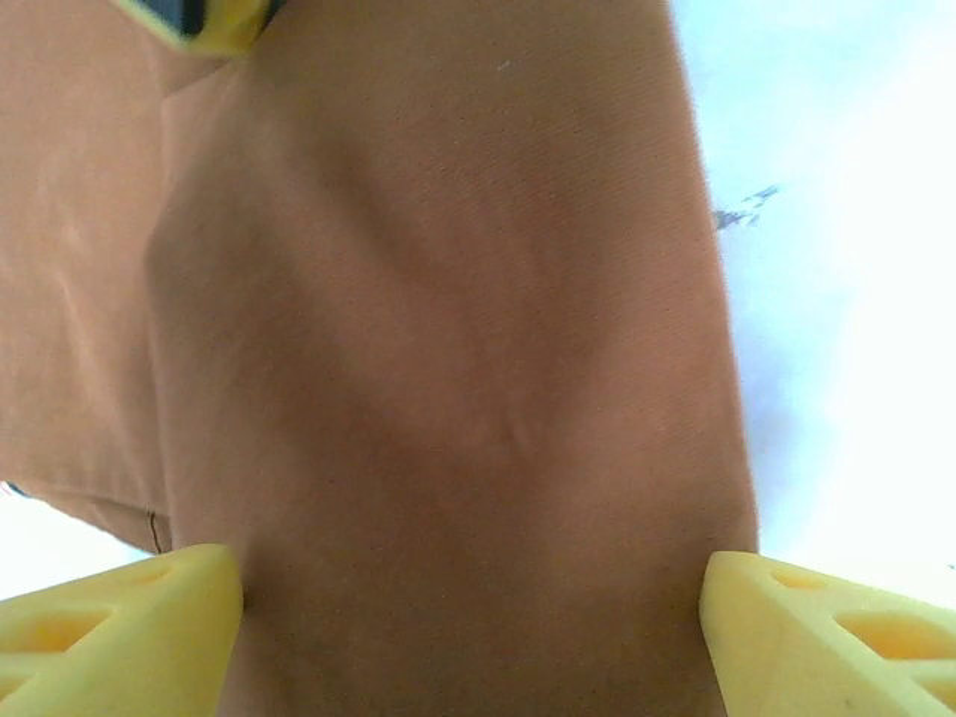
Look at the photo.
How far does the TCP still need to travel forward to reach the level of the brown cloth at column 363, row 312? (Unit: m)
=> 0.030 metres.
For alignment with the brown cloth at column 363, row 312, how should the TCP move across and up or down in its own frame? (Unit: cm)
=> Left by 2.0 centimetres, up by 3.4 centimetres.
